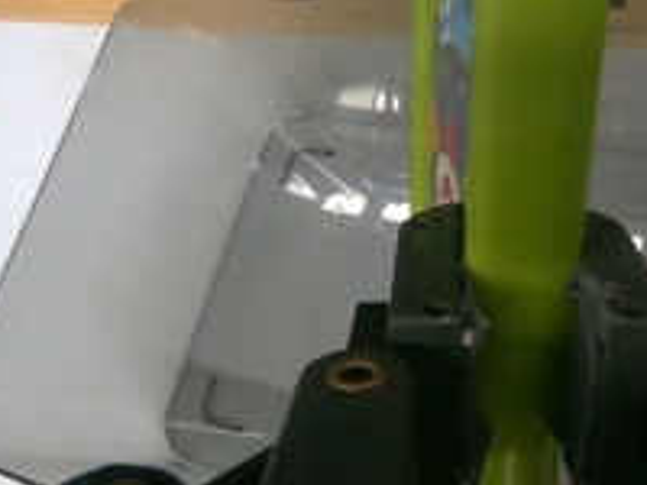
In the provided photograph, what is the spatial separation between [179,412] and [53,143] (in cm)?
18.0

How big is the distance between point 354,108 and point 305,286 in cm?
8.5

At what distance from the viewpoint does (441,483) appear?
0.078 meters

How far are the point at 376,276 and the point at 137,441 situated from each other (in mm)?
121

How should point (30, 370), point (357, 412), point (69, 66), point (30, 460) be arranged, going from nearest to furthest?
1. point (357, 412)
2. point (30, 460)
3. point (30, 370)
4. point (69, 66)

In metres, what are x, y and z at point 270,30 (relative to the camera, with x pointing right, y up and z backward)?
(-0.019, 0.082, -0.276)

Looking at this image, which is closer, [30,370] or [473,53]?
[473,53]

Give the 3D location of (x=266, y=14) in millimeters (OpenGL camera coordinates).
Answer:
(-20, 84, -264)

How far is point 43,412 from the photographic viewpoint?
258 mm

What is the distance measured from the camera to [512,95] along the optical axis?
0.072m

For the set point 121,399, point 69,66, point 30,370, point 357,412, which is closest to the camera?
point 357,412

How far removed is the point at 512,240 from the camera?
7.9 cm

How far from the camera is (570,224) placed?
77 mm

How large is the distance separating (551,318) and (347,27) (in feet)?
0.643

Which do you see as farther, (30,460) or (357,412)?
(30,460)

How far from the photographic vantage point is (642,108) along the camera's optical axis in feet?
0.862

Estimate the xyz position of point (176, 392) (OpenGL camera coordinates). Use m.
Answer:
(-0.062, -0.065, -0.322)

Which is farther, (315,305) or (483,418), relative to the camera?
(315,305)

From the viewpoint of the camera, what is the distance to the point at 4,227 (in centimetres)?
40.6

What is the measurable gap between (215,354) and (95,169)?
0.097m

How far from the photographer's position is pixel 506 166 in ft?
0.248

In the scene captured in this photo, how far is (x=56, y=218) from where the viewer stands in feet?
0.842

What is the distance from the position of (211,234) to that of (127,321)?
56mm
